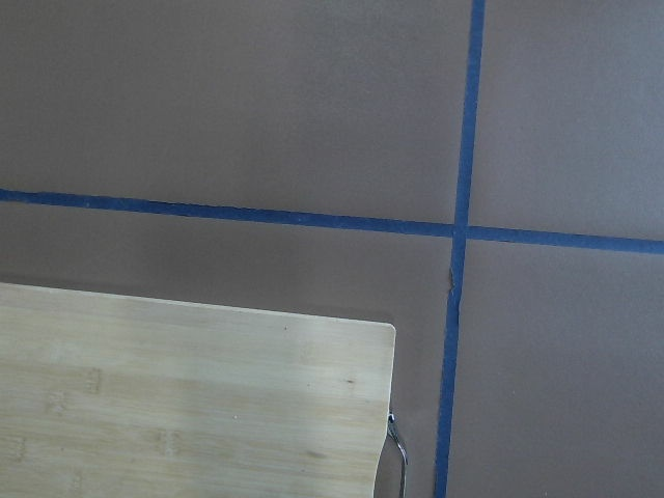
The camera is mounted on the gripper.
The point at (193, 394) sits 0.355 m from the camera.
The point at (410, 212) lies at roughly 0.373 m from the camera.
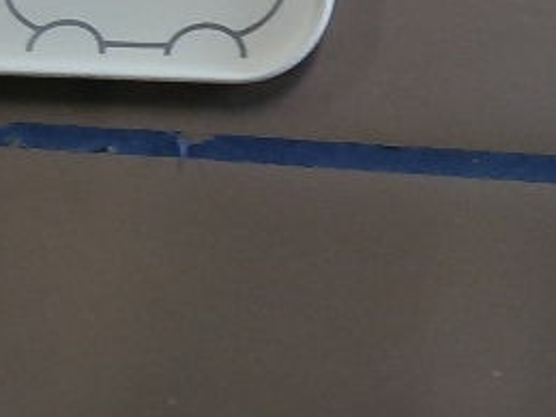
The point at (192, 284) sits 0.359 m from the camera.
The point at (226, 162) lies at roughly 0.362 m from the camera.
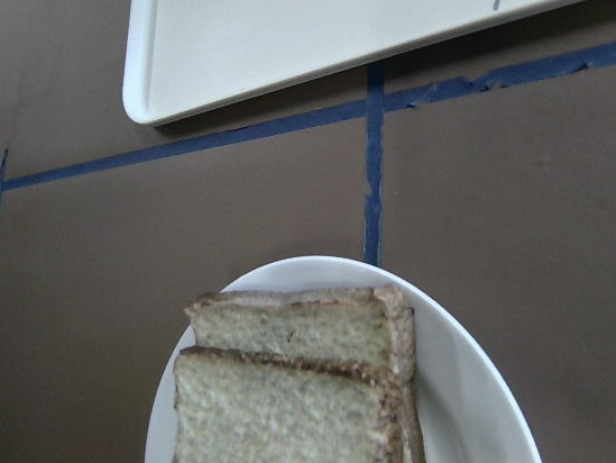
The point at (511, 141) sits 0.216 m from the camera.
The point at (148, 214) lies at roughly 0.352 m from the camera.
